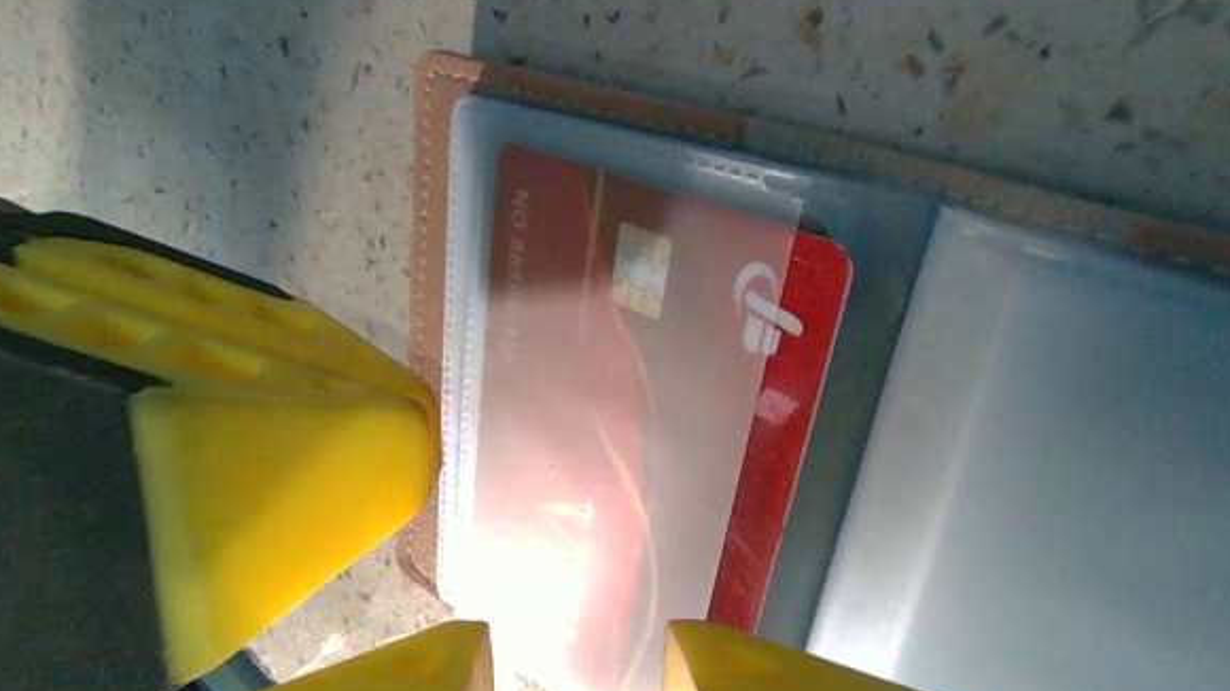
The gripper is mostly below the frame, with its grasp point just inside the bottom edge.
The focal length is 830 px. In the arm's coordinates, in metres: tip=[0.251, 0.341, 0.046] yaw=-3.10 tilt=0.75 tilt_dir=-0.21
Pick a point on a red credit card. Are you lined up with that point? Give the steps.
Red credit card: pixel (605, 388)
Spot straight below the gripper: (700, 574)
Offset right in the image: about -0.016 m
Offset up in the image: about 0.023 m
Image right, in the arm's axes = (cos(yaw), sin(yaw)) = (cos(-3.10), sin(-3.10)) = (-0.999, -0.042)
Image up, in the arm's axes = (-sin(yaw), cos(yaw)) = (0.042, -0.999)
Move = offset right * image right + offset up * image up = -0.016 * (-0.999, -0.042) + 0.023 * (0.042, -0.999) = (0.017, -0.022) m
Target = tip + move = (0.251, 0.341) + (0.017, -0.022) = (0.268, 0.319) m
Length of the move = sqrt(0.017^2 + (-0.022)^2) = 0.028 m
Lined up (within 0.02 m)? 0.028 >= 0.02, so no
